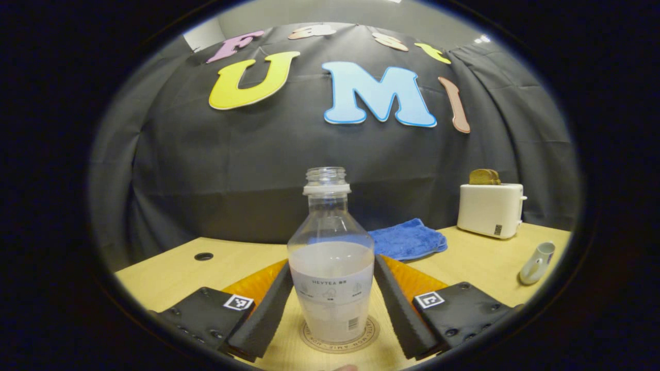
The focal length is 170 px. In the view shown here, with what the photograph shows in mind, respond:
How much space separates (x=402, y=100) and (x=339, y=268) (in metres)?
0.56

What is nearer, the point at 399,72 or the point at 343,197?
the point at 343,197

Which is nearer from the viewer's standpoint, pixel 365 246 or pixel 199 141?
pixel 365 246

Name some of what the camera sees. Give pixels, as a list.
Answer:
- water bottle (331,258)

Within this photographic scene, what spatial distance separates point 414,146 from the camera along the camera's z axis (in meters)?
0.44

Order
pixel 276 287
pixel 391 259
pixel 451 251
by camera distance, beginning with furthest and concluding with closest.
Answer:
pixel 451 251 > pixel 391 259 > pixel 276 287

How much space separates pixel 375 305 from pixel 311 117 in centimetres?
50.0

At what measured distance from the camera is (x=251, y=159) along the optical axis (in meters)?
0.41

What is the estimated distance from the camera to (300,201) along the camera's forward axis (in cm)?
43.3

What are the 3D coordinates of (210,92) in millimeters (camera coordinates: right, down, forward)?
(-452, -410, 384)

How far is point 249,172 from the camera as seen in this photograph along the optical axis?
1.363 ft

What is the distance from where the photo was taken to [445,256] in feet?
0.94

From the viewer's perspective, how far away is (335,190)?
0.375 ft

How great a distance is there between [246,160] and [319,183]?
15.11 inches

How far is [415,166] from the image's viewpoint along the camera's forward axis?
44.0 centimetres

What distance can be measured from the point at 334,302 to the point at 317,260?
4.2 cm

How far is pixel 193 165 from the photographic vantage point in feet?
1.31

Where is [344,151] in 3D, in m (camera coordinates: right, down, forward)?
(0.035, -0.111, 0.423)
